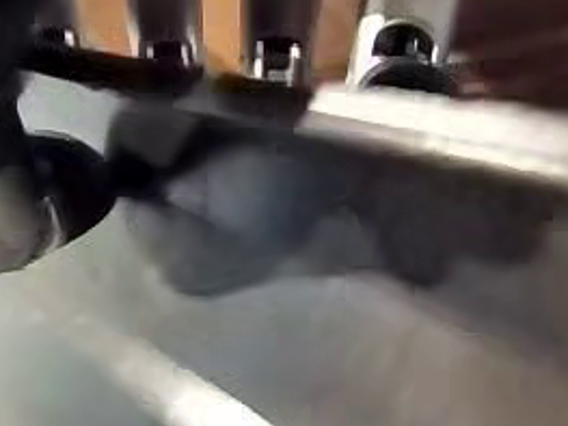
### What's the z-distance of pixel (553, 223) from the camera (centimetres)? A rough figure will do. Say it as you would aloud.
Nine centimetres

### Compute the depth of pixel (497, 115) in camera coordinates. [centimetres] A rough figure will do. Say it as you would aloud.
Ten centimetres

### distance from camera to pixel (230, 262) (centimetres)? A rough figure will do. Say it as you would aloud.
Eleven centimetres

